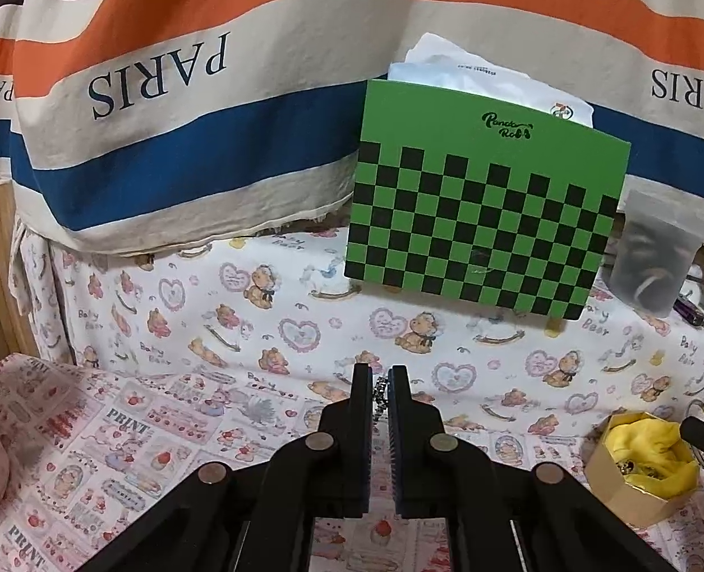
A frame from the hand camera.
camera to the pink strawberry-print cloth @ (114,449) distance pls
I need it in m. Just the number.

0.214

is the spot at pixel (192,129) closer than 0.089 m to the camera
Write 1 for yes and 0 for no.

0

